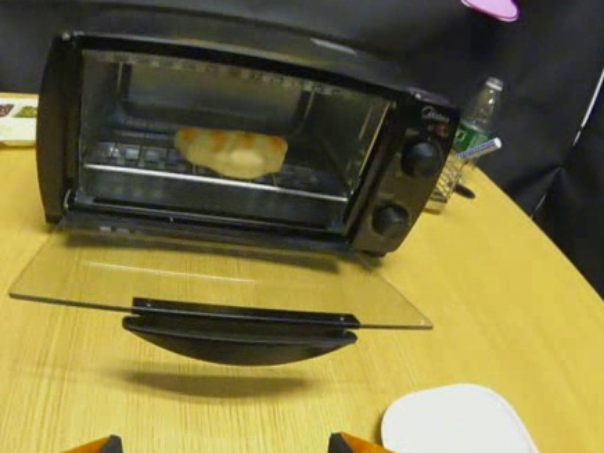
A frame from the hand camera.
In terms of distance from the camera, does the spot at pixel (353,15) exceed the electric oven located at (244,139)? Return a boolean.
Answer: True
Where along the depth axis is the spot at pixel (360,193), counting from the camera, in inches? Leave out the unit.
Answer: 15.9
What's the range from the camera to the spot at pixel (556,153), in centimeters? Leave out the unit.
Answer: 106.1
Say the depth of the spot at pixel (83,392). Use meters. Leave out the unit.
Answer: 0.232
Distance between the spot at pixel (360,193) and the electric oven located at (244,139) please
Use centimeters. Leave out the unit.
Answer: 12.0
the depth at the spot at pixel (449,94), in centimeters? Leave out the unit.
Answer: 93.1
